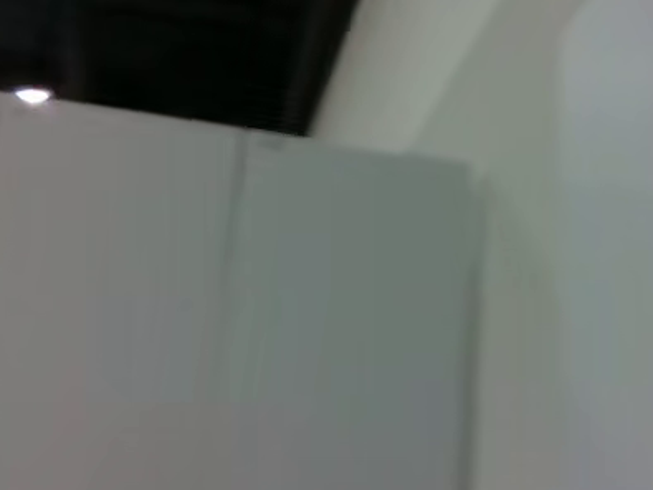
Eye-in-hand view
In this image, the depth of the surface at [88, 295] is roughly 1271mm.
In this image, the depth of the surface at [643, 297] is roughly 787mm.
In this image, the depth of the surface at [486, 237] is roughly 1241mm.
In this image, the depth of the surface at [604, 113] is roughly 907mm.
In this image, the depth of the surface at [511, 225] is roughly 1145mm.
In this image, the depth of the surface at [510, 363] is roughly 1093mm.
